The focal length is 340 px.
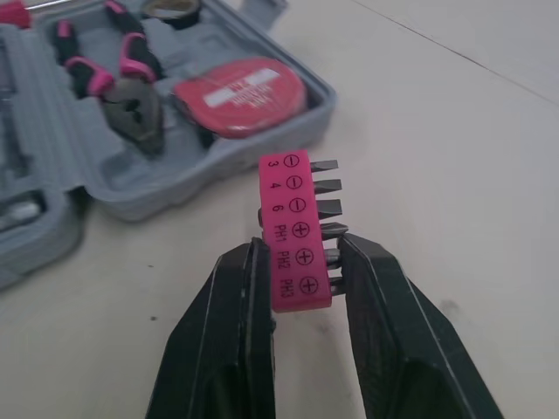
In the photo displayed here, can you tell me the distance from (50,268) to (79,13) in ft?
0.655

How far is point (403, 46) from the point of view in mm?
233

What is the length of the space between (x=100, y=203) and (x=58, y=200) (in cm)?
1.6

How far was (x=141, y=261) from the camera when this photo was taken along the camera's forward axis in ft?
0.449

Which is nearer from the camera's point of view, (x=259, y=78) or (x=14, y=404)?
(x=14, y=404)

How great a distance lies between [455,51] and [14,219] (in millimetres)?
269

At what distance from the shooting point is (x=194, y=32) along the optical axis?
0.236 m

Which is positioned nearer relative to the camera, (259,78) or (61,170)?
(61,170)

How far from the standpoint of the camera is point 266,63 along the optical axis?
18.1 centimetres

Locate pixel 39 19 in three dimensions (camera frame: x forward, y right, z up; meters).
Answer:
(0.231, -0.165, 0.130)

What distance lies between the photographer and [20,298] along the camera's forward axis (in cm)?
12.8

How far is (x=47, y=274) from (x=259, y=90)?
123 mm

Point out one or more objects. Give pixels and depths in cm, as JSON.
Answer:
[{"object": "pink bit holder", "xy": [296, 219], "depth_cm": 9.9}]

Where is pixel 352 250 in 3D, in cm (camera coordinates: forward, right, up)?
(8.7, 1.8, -1.0)

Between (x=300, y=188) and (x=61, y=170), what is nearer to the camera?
(x=300, y=188)

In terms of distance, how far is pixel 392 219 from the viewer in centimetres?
14.6

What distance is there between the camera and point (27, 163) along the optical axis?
0.513 ft

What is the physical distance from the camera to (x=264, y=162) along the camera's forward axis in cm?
10.7
